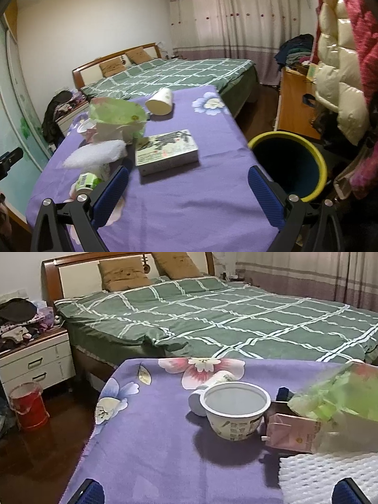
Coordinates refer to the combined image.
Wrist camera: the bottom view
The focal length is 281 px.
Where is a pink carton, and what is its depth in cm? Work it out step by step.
Location: (292, 432)
Edge pixels: (288, 451), (294, 416)
Size in pixels = √((294 − 288)² + (451 − 416)²) = 36 px
Physical size ≈ 4.0 cm
Distance from the camera = focal length × physical size ÷ size in pixels = 281 × 4.0 ÷ 36 = 31.2 cm
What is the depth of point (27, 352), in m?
1.554
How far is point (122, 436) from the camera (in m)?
0.381
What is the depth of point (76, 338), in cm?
175.8
